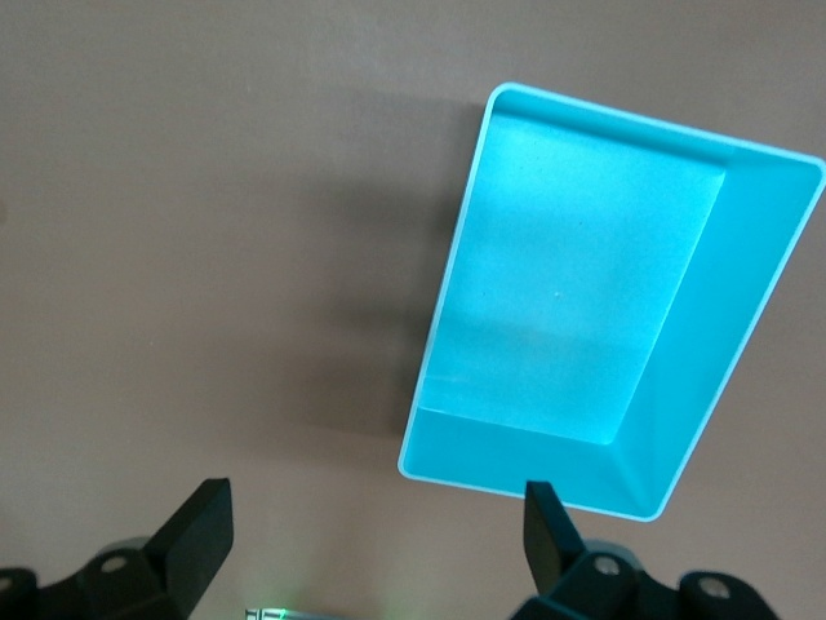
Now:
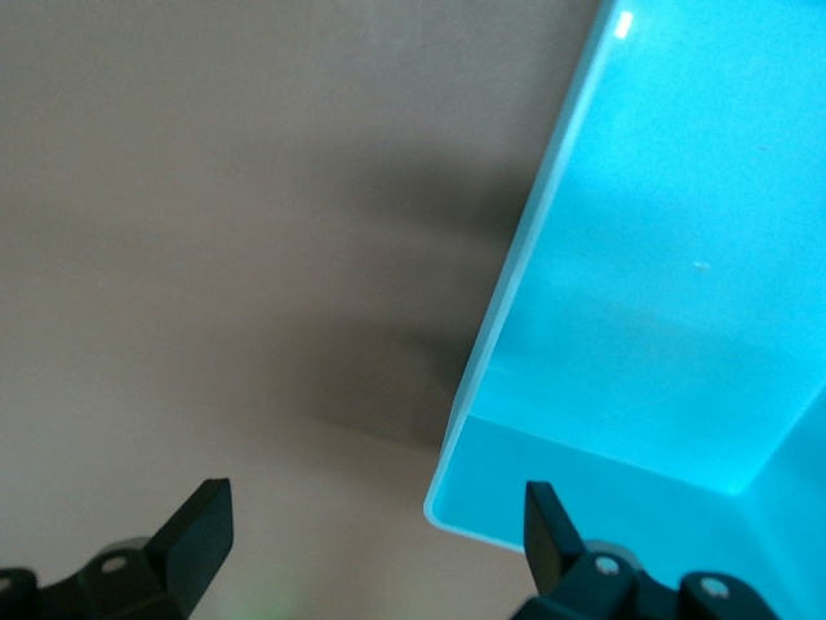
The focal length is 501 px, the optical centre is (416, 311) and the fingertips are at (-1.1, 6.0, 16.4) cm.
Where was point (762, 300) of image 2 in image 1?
[600, 313]
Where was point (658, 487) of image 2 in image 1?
[557, 445]
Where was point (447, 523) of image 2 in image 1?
[417, 475]
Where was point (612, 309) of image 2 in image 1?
[507, 327]
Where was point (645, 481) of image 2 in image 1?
[548, 442]
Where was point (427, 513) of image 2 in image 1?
[401, 469]
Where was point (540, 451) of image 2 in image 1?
[475, 428]
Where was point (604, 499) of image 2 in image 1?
[521, 455]
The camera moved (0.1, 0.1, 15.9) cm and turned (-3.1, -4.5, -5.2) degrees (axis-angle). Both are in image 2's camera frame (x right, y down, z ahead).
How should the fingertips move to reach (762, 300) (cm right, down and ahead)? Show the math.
Match in image 1: (600, 313)
Lens distortion: small
With the camera's turn undone = (600, 313) rotated by (3.1, 4.5, 5.2) degrees = (646, 305)
Disparity in x = 646 − 762 = -116 px
Pixels from centre = 646 − 416 = 230 px
Depth = (focal length × move right − pixels from centre × move ahead) ÷ disparity = (501 × 0.1 − 230 × 15.9) ÷ (-116) = (50.1 − 3657) ÷ (-116) = -3606.9 ÷ (-116) = 31.1 cm
Right of the camera ≈ 21.7 cm
Down from the camera ≈ -0.7 cm
Offset = (right, down, depth) − fingertips = (21.7, -0.7, 31.1) − (-1.1, 6.0, 16.4) = (22.8, -6.7, 14.7) cm
Would closing now pinch that exact spot? no
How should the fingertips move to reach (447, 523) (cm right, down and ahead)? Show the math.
Match in image 1: (417, 475)
Lens distortion: small
With the camera's turn undone = (417, 475) rotated by (3.1, 4.5, 5.2) degrees = (443, 447)
Disparity in y = 447 − 523 = -76 px
Pixels from centre = 447 − 311 = 136 px
Depth = (focal length × move down − pixels from centre × move ahead) ÷ disparity = (501 × 0.1 − 136 × 15.9) ÷ (-76) = (50.1 − 2162.4) ÷ (-76) = -2112.3 ÷ (-76) = 27.8 cm
Right of the camera = (x − centre x) × depth ÷ focal length = (447 − 416) × 27.8 ÷ 501 = 1.7 cm
Down from the camera = (y − centre y) × depth ÷ focal length = (523 − 311) × 27.8 ÷ 501 = 11.8 cm
Offset = (right, down, depth) − fingertips = (1.7, 11.8, 27.8) − (-1.1, 6.0, 16.4) = (2.8, 5.8, 11.4) cm
Would closing now pinch that exact spot? no
